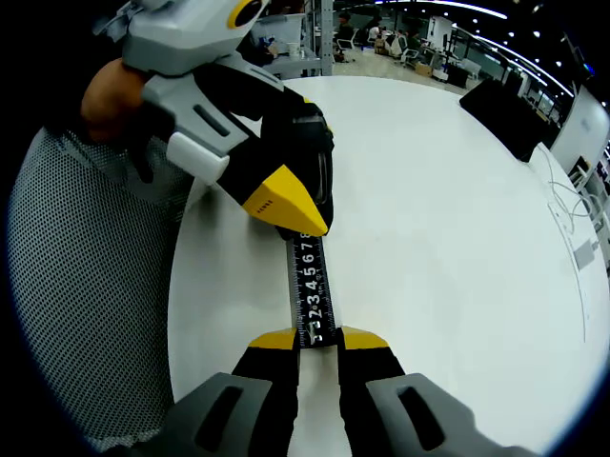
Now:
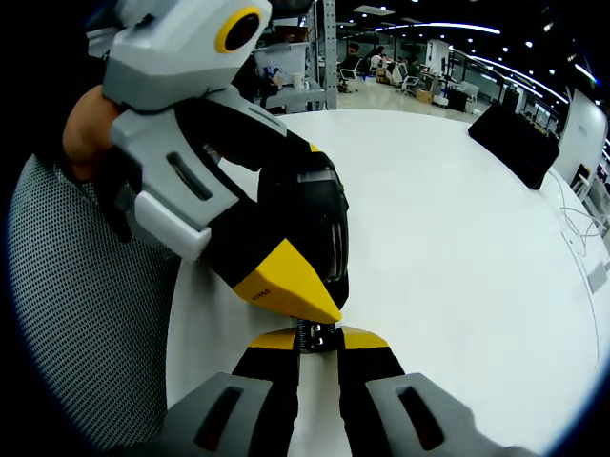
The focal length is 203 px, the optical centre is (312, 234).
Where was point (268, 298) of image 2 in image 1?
[270, 208]
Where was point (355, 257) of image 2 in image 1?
[345, 199]
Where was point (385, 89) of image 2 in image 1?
[383, 61]
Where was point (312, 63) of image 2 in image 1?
[308, 33]
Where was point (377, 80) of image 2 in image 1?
[376, 51]
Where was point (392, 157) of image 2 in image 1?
[383, 119]
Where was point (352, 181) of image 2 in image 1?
[344, 138]
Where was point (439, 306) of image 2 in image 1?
[423, 245]
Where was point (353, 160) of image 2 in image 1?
[345, 120]
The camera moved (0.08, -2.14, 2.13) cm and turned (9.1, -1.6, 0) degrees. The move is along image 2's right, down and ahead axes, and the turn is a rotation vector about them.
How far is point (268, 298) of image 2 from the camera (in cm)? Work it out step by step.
Match in image 1: (270, 208)
Lens distortion: small
With the camera's turn undone = (270, 208) rotated by (-9.1, 1.6, 0) degrees = (276, 240)
Parallax in y = 240 − 298 = -58 px
Pixels from centre = 240 − 234 = 6 px
Depth = (focal length × move down − pixels from centre × move ahead) / parallax = (203 × (-2.14) − 6 × 2.13) / (-58) = (-434.42 − 12.78) / (-58) = -447.2 / (-58) = 7.7 cm
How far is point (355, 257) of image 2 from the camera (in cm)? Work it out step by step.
Match in image 1: (345, 199)
Lens distortion: small
With the camera's turn undone = (345, 199) rotated by (-9.1, 1.6, 0) degrees = (350, 231)
Parallax in y = 231 − 257 = -26 px
Pixels from centre = 231 − 234 = -3 px
Depth = (focal length × move down − pixels from centre × move ahead) / parallax = (203 × (-2.14) − (-3) × 2.13) / (-26) = (-434.42 − (-6.39)) / (-26) = -428.03 / (-26) = 16.5 cm
